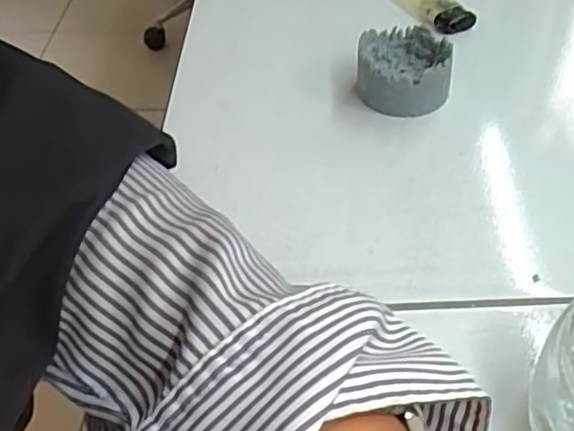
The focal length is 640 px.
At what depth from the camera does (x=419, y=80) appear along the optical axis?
31.7 centimetres

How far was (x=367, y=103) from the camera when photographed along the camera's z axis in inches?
13.42

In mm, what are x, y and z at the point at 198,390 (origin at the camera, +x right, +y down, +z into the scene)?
(-22, 45, 161)

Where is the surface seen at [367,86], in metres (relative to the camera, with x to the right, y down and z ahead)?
(0.042, -0.067, 0.331)

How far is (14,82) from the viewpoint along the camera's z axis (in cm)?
24.8

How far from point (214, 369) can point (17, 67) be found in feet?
0.51

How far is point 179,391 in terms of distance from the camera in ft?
0.54

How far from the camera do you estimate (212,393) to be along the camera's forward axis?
160 millimetres

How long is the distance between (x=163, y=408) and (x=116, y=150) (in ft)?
0.34

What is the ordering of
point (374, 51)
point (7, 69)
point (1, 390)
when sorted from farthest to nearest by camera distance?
point (374, 51), point (7, 69), point (1, 390)

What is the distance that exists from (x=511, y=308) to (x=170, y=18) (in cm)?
158.7

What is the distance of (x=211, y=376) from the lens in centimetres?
16.2

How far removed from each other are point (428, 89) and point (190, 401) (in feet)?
0.71

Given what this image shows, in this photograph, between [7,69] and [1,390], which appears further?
[7,69]

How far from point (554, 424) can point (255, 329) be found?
110 mm

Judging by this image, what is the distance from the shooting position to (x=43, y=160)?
219mm

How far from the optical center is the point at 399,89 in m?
0.32

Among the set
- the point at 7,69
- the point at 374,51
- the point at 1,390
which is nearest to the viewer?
the point at 1,390

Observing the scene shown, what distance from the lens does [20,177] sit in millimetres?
212

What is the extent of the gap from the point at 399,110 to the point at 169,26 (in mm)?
1505

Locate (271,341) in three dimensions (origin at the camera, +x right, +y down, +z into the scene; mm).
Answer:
(-4, 33, 165)

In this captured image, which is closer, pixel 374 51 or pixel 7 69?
pixel 7 69
